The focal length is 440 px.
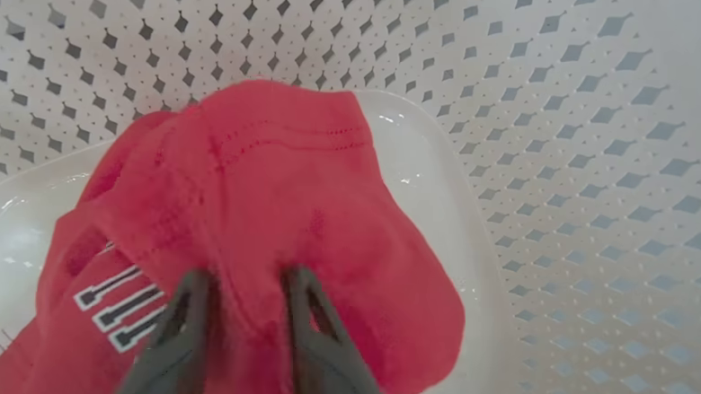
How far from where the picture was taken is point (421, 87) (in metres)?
0.179

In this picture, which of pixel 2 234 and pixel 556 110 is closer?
pixel 556 110

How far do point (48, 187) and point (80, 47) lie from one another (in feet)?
0.248

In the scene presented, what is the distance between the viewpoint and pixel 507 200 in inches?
6.62

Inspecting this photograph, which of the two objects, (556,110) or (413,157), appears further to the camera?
(413,157)

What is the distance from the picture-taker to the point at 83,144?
203 millimetres

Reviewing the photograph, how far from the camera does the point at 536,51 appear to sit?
14.6 centimetres

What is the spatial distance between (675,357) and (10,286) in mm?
254

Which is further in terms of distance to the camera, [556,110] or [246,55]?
[246,55]

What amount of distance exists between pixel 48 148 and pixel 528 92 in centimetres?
20.5

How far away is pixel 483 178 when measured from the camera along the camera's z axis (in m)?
0.174

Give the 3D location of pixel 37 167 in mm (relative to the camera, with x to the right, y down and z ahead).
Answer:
(-155, -16, 194)

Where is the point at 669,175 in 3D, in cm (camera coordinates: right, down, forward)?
(8.3, -0.5, 13.1)

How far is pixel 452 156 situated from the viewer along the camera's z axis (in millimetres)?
181

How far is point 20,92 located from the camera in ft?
0.543

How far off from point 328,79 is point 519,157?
90 millimetres

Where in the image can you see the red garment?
(264, 187)

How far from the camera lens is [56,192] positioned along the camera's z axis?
0.194 metres
